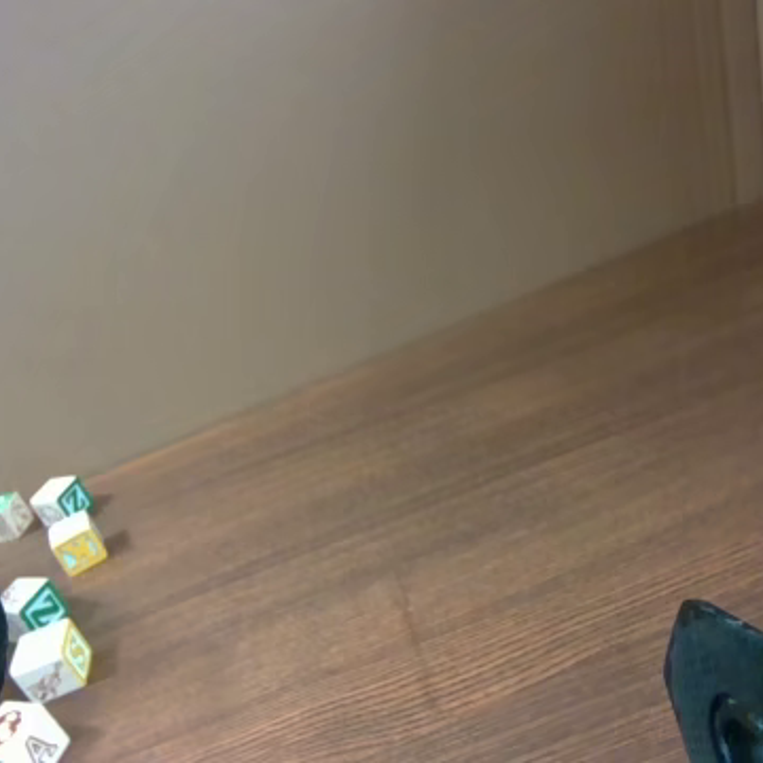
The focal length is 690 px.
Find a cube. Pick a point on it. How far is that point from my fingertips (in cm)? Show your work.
Where the fingertips would meet: pixel (334, 632), depth ≈ 9.5 cm
Cube: pixel (54, 655), depth ≈ 37.2 cm
Ahead = object depth - fingertip depth = 37.2 - 9.5 = 27.7 cm
Right of the fingertips ≈ -15.3 cm
Down from the fingertips ≈ 11.5 cm
Straight-line distance = √(ahead² + right² + down²) = √(27.7² + (-15.3)² + 11.5²) = 33.7 cm
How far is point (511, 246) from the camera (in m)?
0.629
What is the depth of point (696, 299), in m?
0.518
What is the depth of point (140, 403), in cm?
62.0
